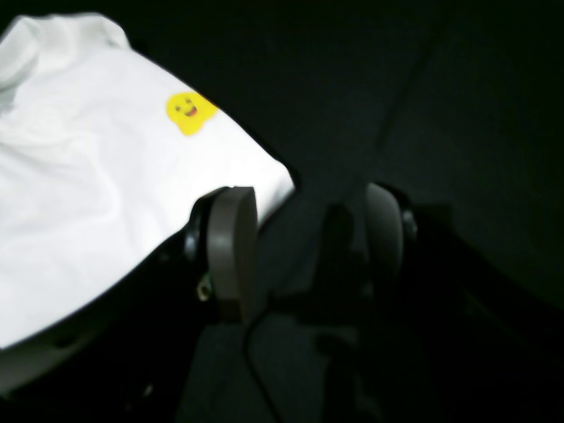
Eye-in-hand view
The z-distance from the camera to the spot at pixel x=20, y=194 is 251 millimetres.
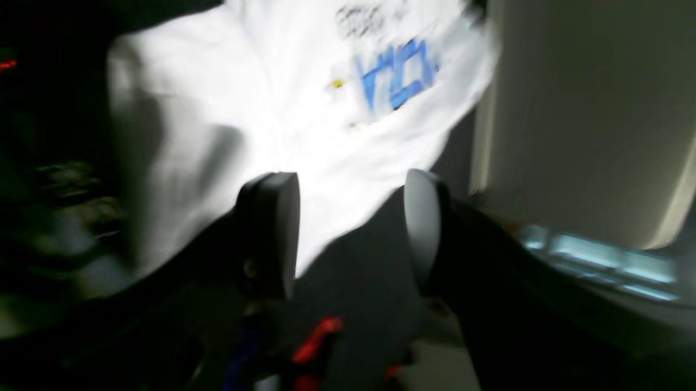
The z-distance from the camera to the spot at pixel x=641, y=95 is 611 millimetres.
